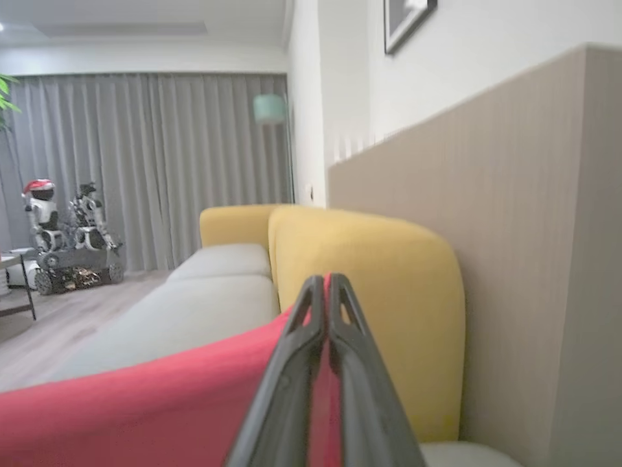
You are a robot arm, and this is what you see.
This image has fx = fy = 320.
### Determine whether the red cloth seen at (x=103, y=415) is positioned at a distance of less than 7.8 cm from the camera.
no

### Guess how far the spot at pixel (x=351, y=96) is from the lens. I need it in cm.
180.5 cm

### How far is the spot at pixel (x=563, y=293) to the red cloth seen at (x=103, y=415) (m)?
0.477 m

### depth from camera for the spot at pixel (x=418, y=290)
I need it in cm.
50.8 cm

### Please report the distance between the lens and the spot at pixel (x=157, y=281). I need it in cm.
300.4 cm

